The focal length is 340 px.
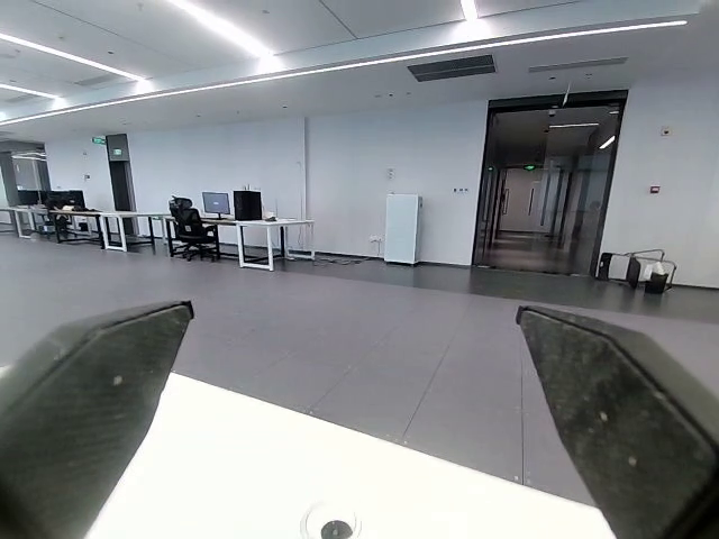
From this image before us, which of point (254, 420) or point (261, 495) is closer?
point (261, 495)

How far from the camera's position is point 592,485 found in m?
0.066

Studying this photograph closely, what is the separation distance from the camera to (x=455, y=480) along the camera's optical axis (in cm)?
37.8

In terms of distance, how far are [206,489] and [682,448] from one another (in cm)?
41.9

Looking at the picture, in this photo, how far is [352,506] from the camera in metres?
0.344

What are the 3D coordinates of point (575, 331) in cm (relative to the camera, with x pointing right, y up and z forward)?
(4.6, -0.9, 7.2)

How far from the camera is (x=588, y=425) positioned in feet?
0.223

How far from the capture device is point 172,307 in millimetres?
87

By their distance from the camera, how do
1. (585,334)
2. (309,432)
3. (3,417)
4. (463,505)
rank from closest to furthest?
(3,417) → (585,334) → (463,505) → (309,432)

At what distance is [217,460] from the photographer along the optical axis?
399 mm

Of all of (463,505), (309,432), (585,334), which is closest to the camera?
(585,334)

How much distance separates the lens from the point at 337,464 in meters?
0.398

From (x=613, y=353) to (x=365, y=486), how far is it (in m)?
0.368

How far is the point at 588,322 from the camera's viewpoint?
0.072 m

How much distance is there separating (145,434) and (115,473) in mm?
12

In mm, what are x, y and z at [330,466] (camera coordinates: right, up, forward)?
(-31, -206, 396)

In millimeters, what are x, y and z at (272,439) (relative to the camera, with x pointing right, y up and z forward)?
(-109, -192, 435)

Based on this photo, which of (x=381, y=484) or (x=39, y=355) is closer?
(x=39, y=355)

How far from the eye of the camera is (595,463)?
6.6 cm

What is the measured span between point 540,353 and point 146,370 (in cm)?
9.2

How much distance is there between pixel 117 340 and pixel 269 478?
371mm
